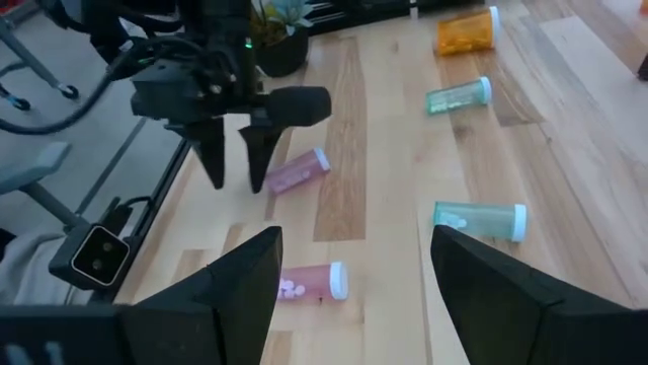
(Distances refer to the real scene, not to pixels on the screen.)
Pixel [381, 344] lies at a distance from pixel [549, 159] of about 20.9 cm.
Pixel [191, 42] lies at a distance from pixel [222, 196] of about 15.6 cm.
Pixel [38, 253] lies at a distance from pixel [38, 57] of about 431.8 cm.
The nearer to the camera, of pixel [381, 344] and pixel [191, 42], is pixel [381, 344].
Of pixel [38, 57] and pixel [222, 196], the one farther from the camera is pixel [38, 57].
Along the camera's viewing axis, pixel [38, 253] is 63.3 cm out.
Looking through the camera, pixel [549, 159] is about 27.8 cm away.
